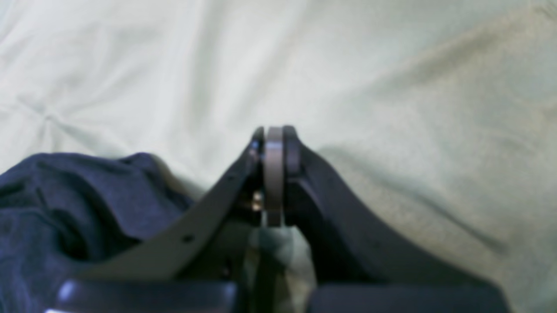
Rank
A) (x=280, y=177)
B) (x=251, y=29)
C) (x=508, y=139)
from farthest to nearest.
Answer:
1. (x=251, y=29)
2. (x=508, y=139)
3. (x=280, y=177)

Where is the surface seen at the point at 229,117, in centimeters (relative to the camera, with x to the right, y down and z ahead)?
(-3.6, -2.9, 17.3)

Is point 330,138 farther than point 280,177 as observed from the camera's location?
Yes

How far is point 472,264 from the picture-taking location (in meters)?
0.122

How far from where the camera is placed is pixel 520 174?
12.5 centimetres

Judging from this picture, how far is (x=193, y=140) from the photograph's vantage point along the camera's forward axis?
0.176 m

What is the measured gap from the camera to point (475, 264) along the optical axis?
0.400ft

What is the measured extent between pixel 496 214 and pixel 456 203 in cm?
1.9

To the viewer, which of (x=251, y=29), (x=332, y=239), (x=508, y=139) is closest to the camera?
(x=332, y=239)

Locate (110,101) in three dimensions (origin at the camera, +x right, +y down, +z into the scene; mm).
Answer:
(-145, -48, 204)

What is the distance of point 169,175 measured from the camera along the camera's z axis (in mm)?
175

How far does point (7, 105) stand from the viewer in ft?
0.788

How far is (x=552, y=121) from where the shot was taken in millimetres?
123

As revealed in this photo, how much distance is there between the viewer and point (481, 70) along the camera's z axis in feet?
0.447

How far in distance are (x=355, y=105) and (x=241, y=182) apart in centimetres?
10.4

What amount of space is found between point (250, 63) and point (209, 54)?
38 mm

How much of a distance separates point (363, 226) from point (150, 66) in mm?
215

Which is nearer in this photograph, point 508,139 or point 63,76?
point 508,139

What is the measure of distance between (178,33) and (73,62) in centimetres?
11.5

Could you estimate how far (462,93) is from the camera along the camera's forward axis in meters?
0.138

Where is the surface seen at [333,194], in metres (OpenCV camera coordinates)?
(0.017, 0.012, 0.074)

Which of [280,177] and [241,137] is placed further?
[241,137]

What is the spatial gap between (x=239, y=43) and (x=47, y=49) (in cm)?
21.6
